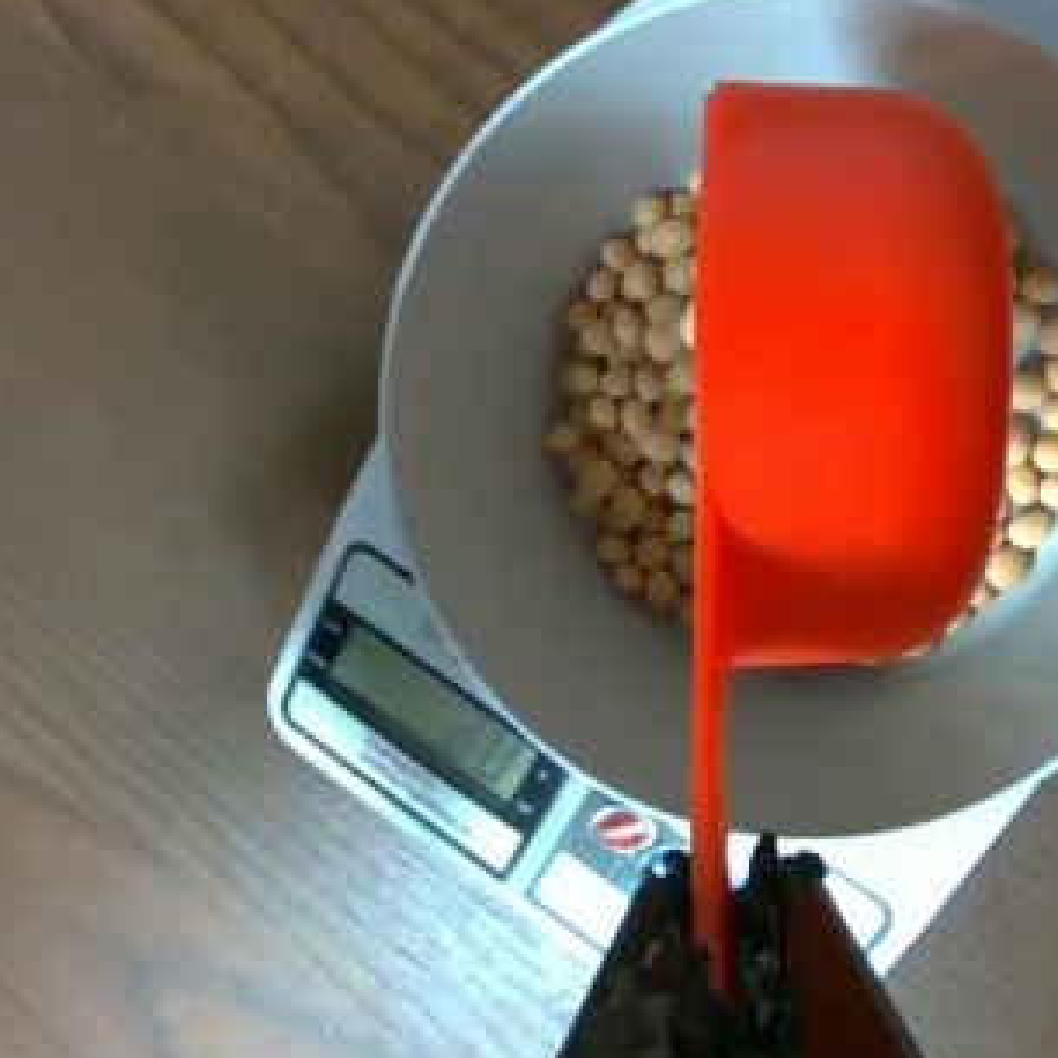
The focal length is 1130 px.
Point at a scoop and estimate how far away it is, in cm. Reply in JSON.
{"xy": [851, 310], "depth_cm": 9.6}
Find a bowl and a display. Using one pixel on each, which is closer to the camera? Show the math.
Bowl: at (882, 747), depth ≈ 17.8 cm
Display: at (372, 667), depth ≈ 25.5 cm
Compare the depths: 17.8 < 25.5
Answer: bowl
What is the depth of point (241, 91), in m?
0.255
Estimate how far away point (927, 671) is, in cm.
19.3
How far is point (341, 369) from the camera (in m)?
0.262
